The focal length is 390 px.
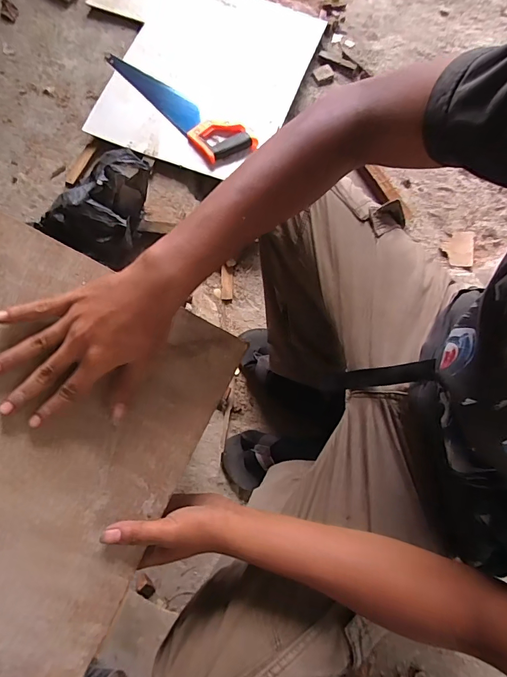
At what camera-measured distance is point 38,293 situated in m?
0.369

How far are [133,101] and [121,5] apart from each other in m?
0.305

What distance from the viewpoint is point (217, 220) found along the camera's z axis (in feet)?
1.146

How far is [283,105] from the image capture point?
1.005 meters

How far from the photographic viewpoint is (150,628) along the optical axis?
699 millimetres

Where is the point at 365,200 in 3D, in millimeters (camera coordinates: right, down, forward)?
(166, -205, 586)

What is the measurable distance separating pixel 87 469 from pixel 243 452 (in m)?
0.448

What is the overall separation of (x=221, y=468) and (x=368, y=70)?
1.054 metres

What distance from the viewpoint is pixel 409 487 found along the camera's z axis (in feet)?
1.525

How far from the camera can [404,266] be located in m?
0.551

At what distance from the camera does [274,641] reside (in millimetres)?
400

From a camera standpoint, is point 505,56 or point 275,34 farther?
point 275,34

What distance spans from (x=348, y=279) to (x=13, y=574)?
488mm

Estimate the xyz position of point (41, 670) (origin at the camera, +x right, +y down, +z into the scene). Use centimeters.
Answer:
(-18.9, 29.6, 35.1)

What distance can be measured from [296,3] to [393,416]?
1160mm

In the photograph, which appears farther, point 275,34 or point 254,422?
point 275,34

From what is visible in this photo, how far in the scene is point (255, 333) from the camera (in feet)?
2.781

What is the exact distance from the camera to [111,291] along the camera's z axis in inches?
13.64

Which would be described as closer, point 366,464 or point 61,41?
point 366,464

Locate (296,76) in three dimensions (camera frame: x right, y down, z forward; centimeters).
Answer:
(11.1, -67.5, 101.5)

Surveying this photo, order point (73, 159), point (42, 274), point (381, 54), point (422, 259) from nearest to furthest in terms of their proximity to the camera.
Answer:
point (42, 274) → point (422, 259) → point (73, 159) → point (381, 54)

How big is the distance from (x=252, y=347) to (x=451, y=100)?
0.601 m

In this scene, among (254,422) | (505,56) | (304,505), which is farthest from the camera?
(254,422)
